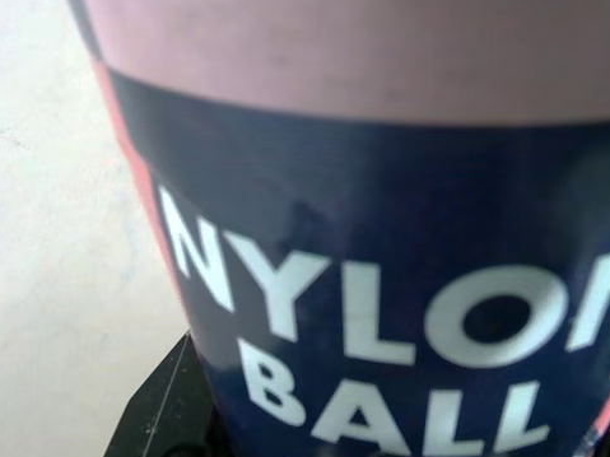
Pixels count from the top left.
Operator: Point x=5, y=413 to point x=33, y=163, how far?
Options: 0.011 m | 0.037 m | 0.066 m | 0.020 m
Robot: 0.066 m
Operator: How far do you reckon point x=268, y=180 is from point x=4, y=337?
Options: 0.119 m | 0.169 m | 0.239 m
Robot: 0.119 m
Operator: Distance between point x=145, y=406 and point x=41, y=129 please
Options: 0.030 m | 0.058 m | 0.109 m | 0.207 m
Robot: 0.109 m
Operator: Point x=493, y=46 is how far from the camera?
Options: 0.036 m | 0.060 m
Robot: 0.036 m
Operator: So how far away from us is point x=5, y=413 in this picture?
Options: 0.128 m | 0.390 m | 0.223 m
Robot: 0.128 m
